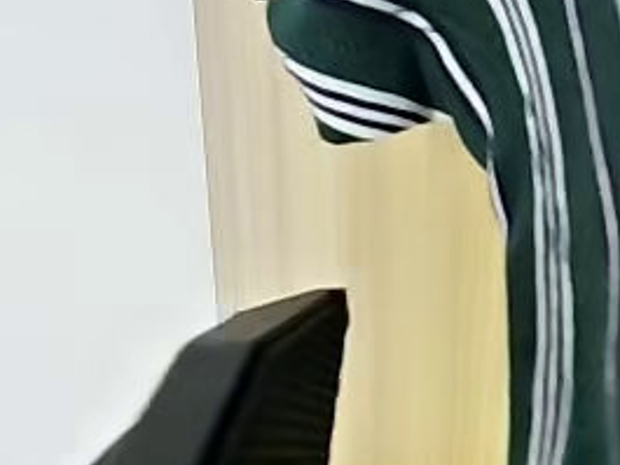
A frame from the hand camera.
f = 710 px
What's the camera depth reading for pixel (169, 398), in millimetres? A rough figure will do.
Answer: 72mm.
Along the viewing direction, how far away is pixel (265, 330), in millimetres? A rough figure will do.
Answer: 78mm.
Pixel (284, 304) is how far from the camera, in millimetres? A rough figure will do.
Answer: 92mm.
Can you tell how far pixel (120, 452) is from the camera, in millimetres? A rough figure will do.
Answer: 68mm.
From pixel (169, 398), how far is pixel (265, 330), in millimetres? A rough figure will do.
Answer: 12mm.
